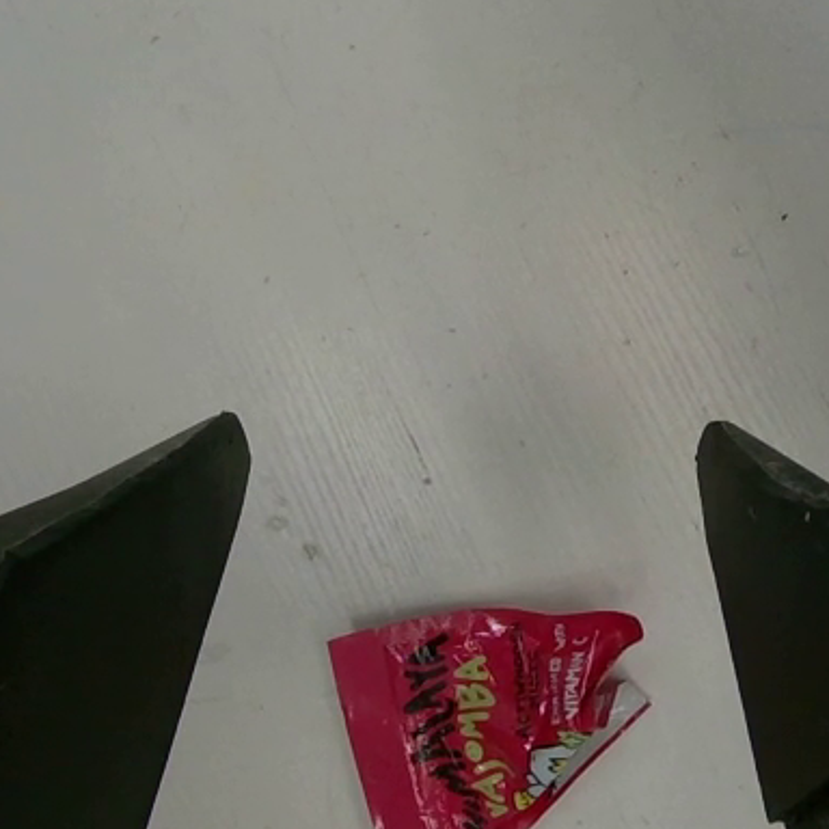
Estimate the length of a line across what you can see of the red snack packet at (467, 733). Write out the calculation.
Actual size ≈ 9.9 cm
Opposite edges: (355, 752), (647, 704)
Apparent size = √((647 - 355)² + (752 - 704)²) = 296 px
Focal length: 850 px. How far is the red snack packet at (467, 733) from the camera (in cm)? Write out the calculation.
Depth = focal length · actual size / apparent size = 850 · 9.9 / 296 = 28.4 cm
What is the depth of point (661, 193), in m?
0.29
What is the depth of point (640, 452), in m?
0.29
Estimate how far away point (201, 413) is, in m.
0.30
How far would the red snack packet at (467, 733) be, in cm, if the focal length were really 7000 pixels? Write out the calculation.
Depth = focal length · actual size / apparent size = 7000 · 9.9 / 296 = 234.1 cm
